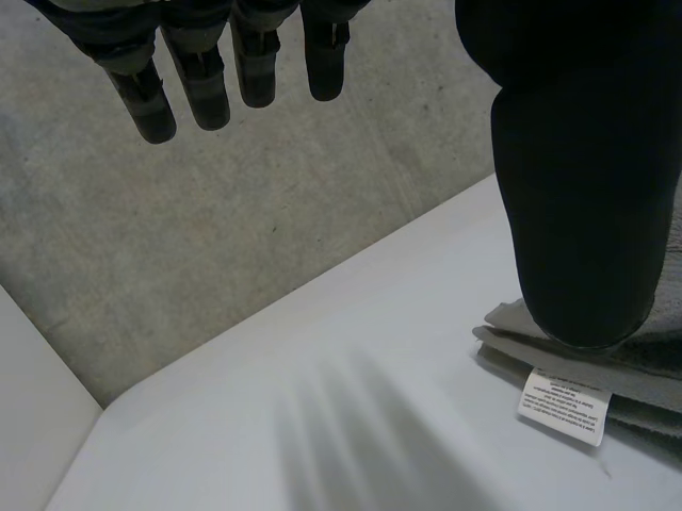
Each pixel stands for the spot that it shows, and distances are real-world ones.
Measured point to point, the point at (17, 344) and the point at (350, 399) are 46.1 cm apart.
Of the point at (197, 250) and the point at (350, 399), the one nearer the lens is the point at (350, 399).
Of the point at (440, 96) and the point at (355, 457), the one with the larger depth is the point at (440, 96).
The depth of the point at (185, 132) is 59.2 cm.
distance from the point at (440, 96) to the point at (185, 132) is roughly 39.9 cm
